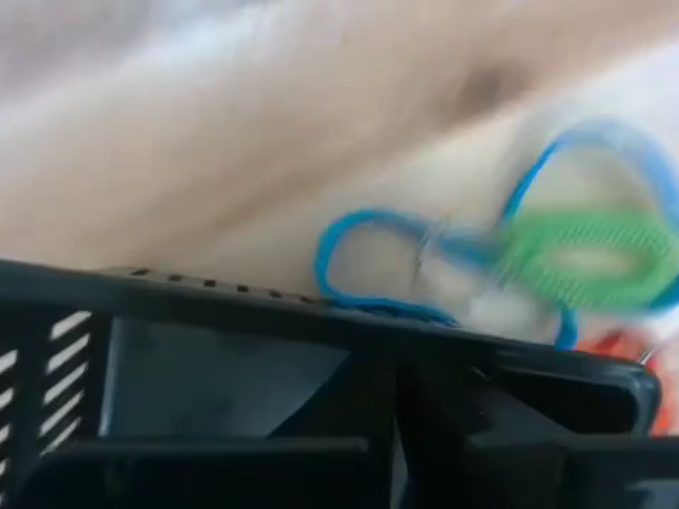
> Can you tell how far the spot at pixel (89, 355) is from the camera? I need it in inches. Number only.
4.4
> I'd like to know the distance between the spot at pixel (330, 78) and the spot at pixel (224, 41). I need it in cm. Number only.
2.4
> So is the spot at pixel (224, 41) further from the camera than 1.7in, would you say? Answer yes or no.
Yes.
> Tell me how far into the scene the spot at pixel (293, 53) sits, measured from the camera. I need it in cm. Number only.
10.3
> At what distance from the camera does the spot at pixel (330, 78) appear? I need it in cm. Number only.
10.6
